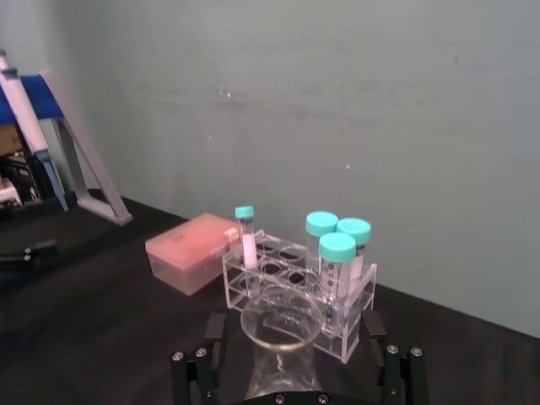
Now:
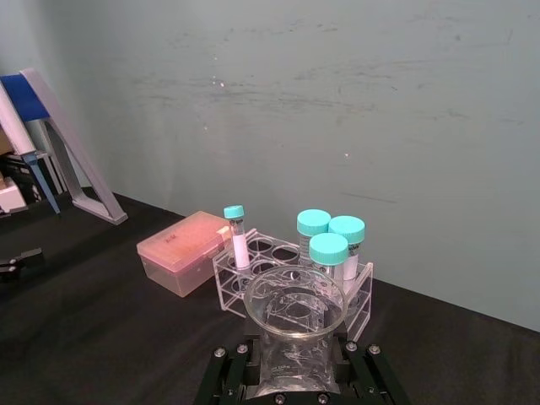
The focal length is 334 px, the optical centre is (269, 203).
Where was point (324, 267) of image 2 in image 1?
[332, 264]
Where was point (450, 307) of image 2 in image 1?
[448, 311]
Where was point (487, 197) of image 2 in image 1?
[483, 210]
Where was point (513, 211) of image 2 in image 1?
[508, 225]
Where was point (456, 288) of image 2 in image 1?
[451, 299]
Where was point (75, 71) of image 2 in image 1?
[83, 76]
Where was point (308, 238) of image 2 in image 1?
[317, 237]
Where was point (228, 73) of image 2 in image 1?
[235, 84]
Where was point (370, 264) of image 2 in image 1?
[374, 265]
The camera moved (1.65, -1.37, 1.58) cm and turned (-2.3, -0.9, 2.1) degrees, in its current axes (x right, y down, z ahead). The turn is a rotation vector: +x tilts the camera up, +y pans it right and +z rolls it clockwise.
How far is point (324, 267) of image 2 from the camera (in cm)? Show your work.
Match in image 1: (332, 264)
Lens distortion: small
Without the rotation = (332, 264) rotated by (2.3, 0.9, -2.1) degrees = (339, 248)
Shift in y = 248 - 267 = -19 px
Pixels from centre = 248 - 203 = 45 px
Depth = (focal length × move down - pixels from centre × move ahead) / shift = (334 × (-1.37) - 45 × 1.58) / (-19) = (-457.58 - 71.1) / (-19) = -528.68 / (-19) = 27.8 cm
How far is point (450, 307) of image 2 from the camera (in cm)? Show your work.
Match in image 1: (448, 311)
Lens distortion: small
Without the rotation = (448, 311) rotated by (2.3, 0.9, -2.1) degrees = (456, 291)
Shift in y = 291 - 307 = -16 px
Pixels from centre = 291 - 203 = 88 px
Depth = (focal length × move down - pixels from centre × move ahead) / shift = (334 × (-1.37) - 88 × 1.58) / (-16) = (-457.58 - 139.04) / (-16) = -596.62 / (-16) = 37.3 cm
